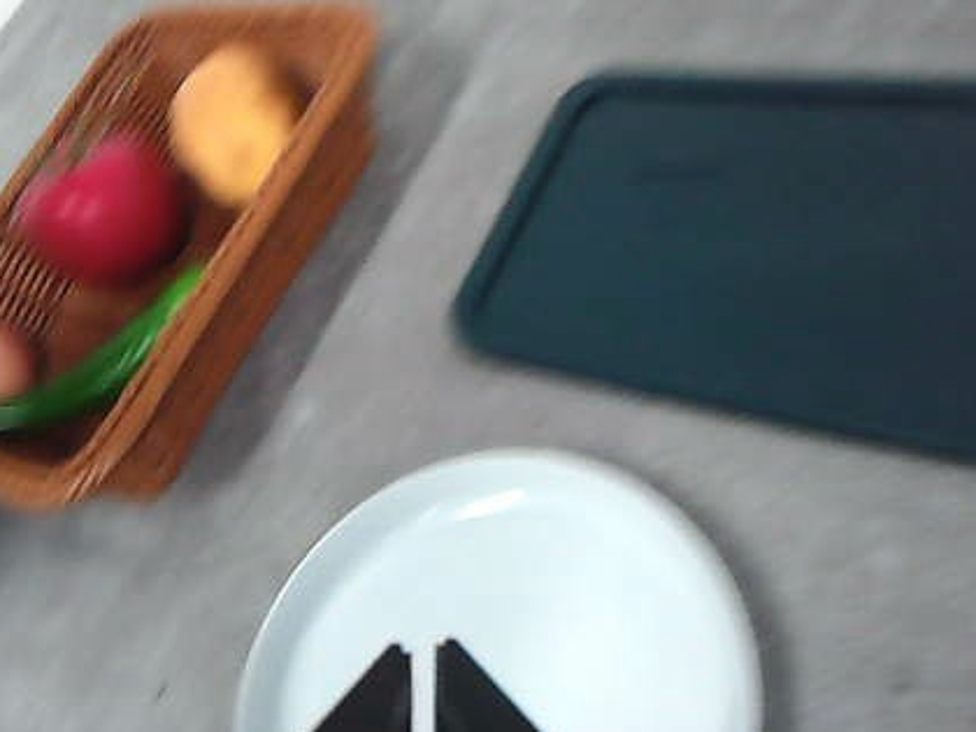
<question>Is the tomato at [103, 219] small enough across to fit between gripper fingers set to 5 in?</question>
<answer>yes</answer>
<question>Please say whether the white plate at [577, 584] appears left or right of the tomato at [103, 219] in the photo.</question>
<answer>right</answer>
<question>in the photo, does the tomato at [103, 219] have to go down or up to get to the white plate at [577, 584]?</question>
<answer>down</answer>
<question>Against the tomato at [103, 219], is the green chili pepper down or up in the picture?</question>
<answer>down</answer>
